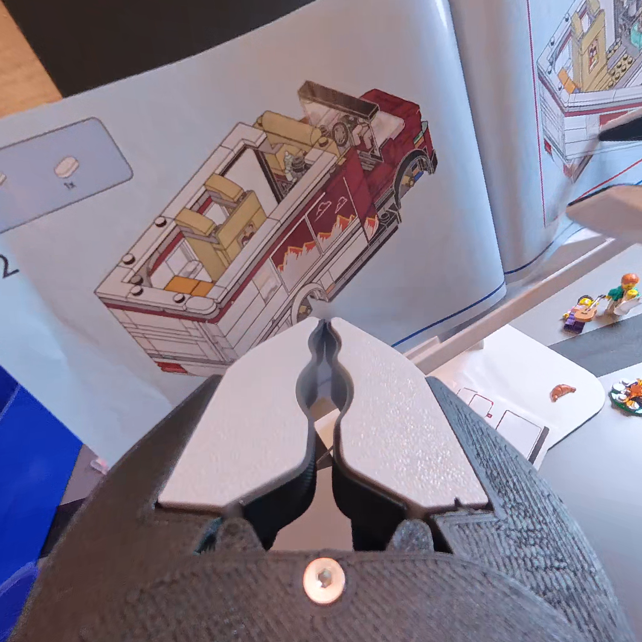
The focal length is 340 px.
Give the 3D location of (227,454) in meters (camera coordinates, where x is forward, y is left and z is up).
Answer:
(0.072, 0.020, -0.029)

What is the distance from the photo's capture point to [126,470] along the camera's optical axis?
0.224 feet

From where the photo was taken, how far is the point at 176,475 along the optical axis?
6.7 cm

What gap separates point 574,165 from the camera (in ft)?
0.507

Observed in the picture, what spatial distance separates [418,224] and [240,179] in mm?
72

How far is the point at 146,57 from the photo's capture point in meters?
0.110

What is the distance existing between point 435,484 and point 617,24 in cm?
18.0

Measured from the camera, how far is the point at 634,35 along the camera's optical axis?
13.9cm

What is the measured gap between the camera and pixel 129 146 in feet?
0.364

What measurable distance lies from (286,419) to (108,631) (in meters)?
0.046

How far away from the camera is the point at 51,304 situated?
0.114 meters

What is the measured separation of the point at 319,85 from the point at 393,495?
0.128 m

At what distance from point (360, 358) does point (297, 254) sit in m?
0.052

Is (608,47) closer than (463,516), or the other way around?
(463,516)

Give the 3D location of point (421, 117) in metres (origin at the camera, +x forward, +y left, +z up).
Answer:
(0.134, -0.038, 0.075)

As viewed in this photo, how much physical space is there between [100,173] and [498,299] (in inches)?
6.52

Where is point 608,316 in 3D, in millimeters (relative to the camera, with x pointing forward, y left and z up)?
(337, -285, 3)

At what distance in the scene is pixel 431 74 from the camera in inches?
5.18

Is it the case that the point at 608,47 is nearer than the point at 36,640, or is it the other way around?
the point at 36,640

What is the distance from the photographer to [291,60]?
0.391 feet
